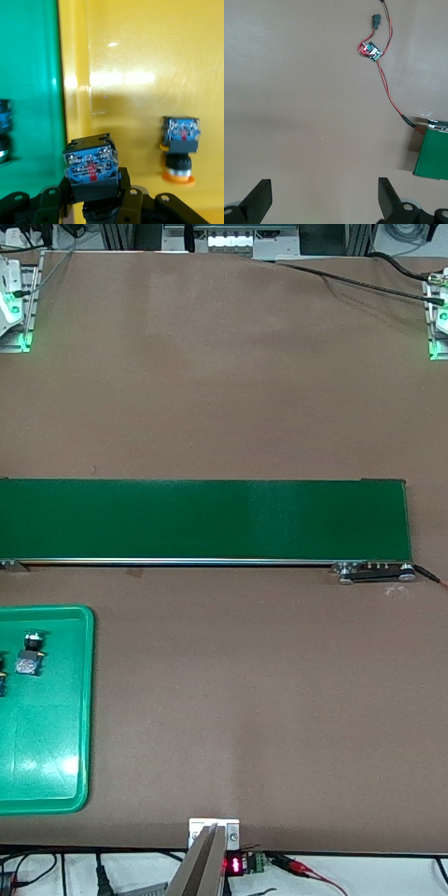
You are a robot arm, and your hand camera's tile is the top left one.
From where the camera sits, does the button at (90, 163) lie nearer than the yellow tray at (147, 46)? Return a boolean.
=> true
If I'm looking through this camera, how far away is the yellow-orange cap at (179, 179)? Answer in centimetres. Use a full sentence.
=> The yellow-orange cap at (179, 179) sits 20.9cm from the camera.
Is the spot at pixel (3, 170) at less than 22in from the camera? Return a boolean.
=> true
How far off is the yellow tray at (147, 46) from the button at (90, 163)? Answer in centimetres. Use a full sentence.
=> Measured point to point, the button at (90, 163) and the yellow tray at (147, 46) are 15.5cm apart.
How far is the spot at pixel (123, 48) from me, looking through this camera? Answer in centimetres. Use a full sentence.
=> The z-distance from the camera to the spot at pixel (123, 48) is 21.4cm.
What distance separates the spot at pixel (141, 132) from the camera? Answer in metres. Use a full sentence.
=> From where the picture was taken, the spot at pixel (141, 132) is about 0.227m away.
